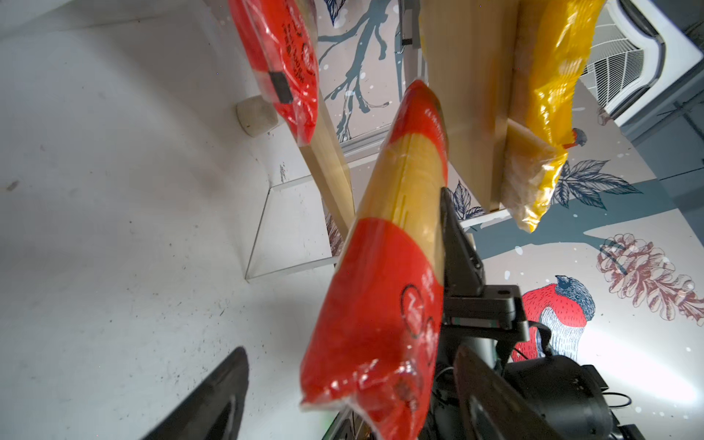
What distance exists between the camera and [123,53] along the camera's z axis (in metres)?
0.250

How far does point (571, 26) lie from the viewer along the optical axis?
14.7 centimetres

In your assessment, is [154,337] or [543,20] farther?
[154,337]

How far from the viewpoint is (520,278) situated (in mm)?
704

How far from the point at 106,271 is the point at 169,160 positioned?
0.424ft

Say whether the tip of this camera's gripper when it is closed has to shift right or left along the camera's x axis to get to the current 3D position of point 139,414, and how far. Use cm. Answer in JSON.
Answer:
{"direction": "left", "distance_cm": 15.2}

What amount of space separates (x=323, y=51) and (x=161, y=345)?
65.3 cm

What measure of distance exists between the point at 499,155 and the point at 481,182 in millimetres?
50

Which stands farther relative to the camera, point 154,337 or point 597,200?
point 597,200

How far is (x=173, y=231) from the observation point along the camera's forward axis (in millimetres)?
250

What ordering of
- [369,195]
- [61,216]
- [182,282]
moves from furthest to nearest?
[182,282], [61,216], [369,195]

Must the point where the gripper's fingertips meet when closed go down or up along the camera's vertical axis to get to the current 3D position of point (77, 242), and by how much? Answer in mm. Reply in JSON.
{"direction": "up", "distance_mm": 33}

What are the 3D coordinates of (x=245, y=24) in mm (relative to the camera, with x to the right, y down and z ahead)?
(-52, -88, 122)

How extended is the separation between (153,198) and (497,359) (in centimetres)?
32.8

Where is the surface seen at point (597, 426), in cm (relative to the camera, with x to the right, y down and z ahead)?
(18.3, 14.7, 18.3)

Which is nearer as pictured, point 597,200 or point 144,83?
point 144,83

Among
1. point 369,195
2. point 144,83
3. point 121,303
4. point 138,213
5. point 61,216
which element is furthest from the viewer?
point 144,83

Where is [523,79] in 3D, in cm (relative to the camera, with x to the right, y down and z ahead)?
(13.1, -9.5, 18.7)

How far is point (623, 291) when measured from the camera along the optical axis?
25.12 inches

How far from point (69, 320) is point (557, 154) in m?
0.361

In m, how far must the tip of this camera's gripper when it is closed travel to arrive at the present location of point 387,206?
0.072

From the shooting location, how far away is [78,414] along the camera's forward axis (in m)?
0.150

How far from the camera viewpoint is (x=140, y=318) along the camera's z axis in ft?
0.649

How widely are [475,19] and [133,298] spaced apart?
1.163 ft

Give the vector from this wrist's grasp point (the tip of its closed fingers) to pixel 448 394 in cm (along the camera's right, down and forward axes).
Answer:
(7.6, 7.8, 9.5)

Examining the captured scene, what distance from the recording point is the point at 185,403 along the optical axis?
6.7 centimetres

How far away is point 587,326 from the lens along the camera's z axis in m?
0.640
